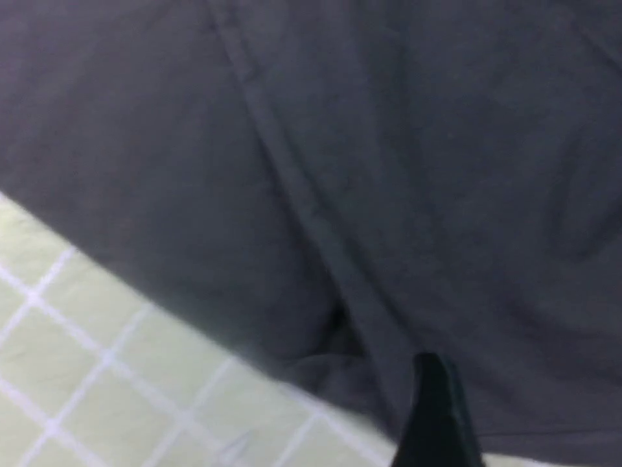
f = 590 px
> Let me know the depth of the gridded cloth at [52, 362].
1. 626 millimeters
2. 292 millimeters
2
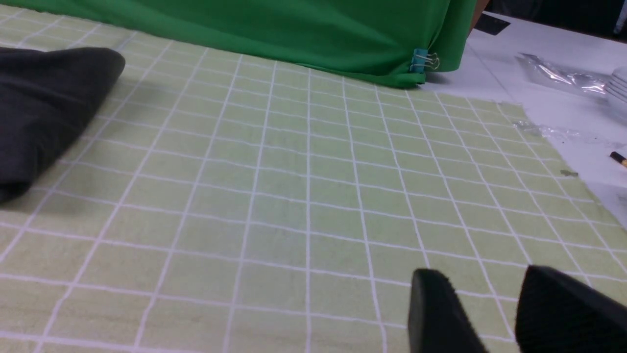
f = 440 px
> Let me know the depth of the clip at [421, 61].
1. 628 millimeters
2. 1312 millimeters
1
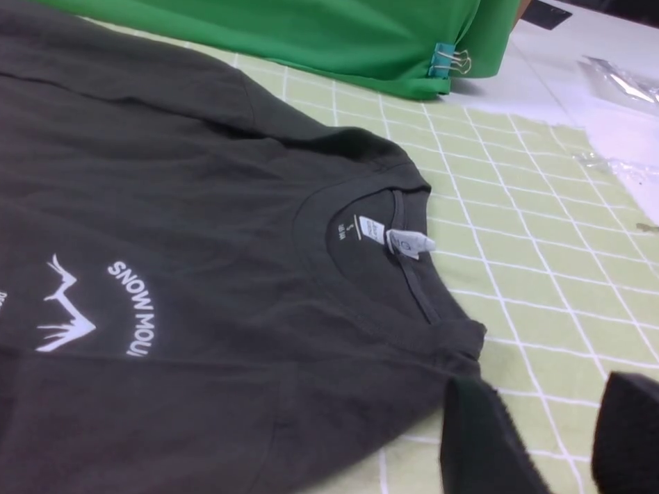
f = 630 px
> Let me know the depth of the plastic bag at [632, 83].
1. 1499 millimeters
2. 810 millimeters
2
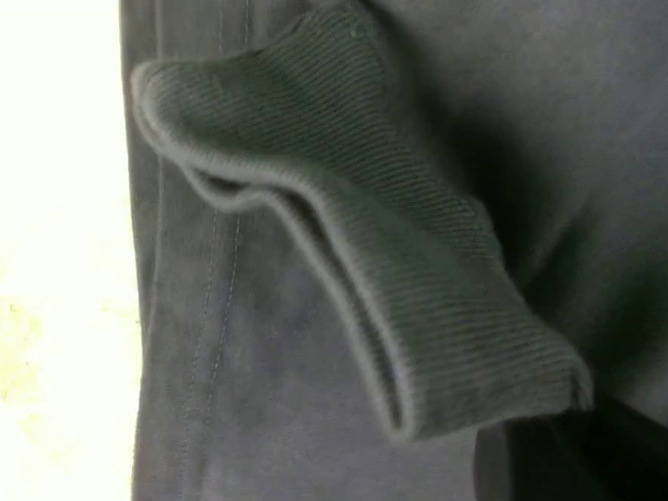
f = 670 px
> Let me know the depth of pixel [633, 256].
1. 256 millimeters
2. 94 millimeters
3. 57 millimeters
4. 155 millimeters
4
